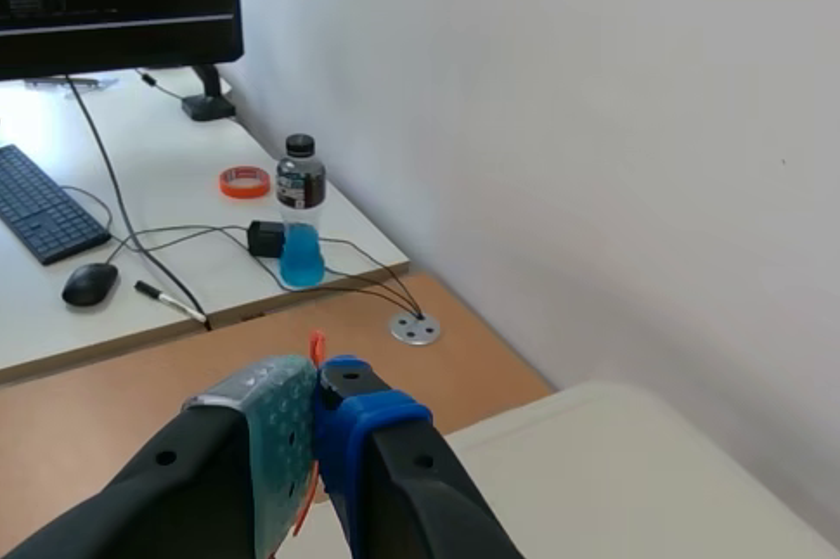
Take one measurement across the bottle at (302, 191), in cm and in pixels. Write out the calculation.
Physical size ≈ 22.6 cm
Endpoints: (302, 135), (302, 286)
Size in the image = 286 − 135 = 151 px
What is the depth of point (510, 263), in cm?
91.7
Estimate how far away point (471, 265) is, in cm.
99.6
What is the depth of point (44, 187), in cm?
117.9
